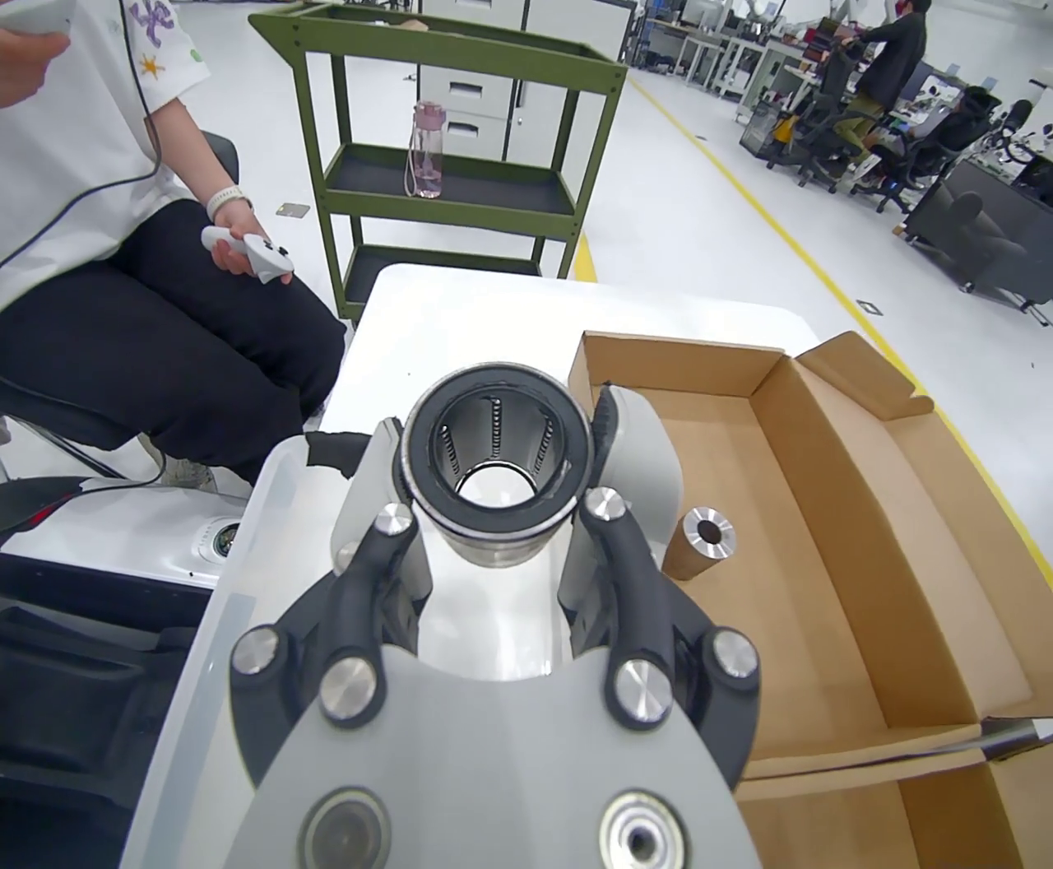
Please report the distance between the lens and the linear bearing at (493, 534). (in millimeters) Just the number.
97
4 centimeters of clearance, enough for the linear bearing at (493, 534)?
No
